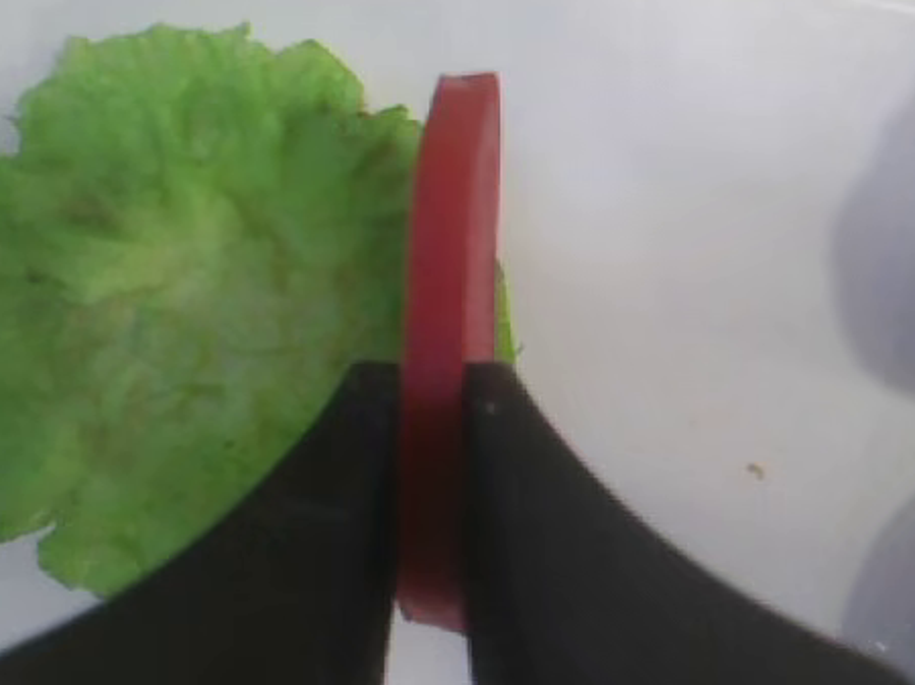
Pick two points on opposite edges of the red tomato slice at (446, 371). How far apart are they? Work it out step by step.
True span: about 6.9 cm
Edges: (433, 624), (463, 76)
Apparent span = sqrt((463 - 433)^2 + (624 - 76)^2) = 549 px
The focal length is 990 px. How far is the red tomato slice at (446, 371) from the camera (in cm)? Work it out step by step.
Depth = focal length * true span / apparent span = 990 * 6.9 / 549 = 12.4 cm
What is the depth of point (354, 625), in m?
0.07
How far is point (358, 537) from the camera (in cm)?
7.9
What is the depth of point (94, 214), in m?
0.23
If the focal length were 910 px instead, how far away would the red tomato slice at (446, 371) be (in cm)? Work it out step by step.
Depth = focal length * true span / apparent span = 910 * 6.9 / 549 = 11.4 cm
